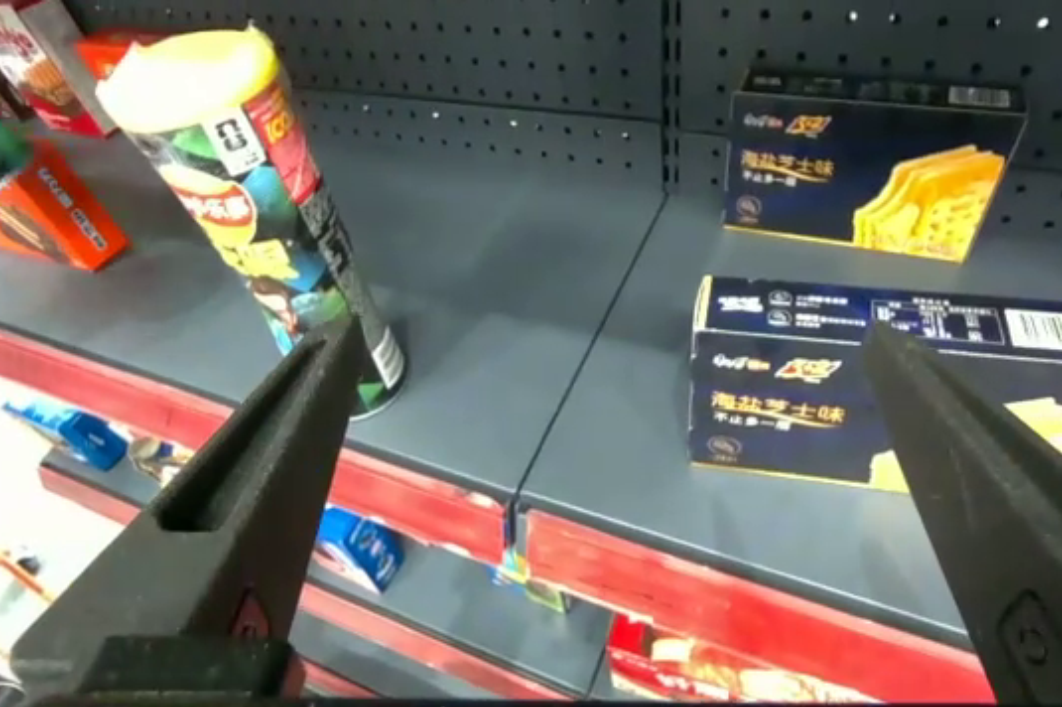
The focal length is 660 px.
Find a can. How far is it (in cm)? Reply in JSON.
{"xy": [197, 90], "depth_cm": 25.2}
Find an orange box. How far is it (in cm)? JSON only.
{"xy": [38, 217], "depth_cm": 49.9}
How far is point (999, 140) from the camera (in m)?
0.36
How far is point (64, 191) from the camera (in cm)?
50.1
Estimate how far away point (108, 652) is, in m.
0.06
